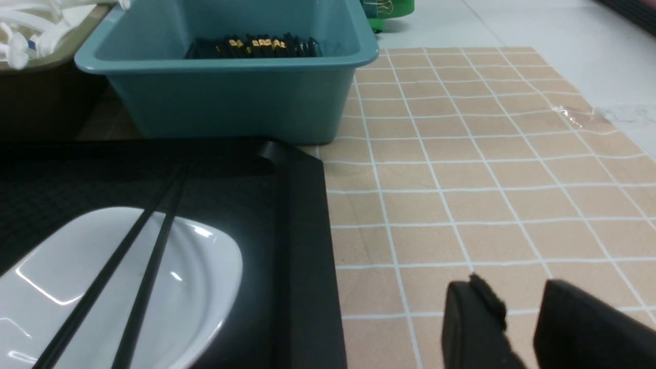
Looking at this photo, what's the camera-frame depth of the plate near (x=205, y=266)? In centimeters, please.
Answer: 27.3cm
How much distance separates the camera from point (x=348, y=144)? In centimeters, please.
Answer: 42.5cm
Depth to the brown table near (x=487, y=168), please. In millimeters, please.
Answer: 401mm
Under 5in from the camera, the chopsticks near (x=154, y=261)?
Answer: No
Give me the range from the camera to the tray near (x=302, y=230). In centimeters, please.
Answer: 28.8cm
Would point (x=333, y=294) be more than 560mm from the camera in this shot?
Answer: No
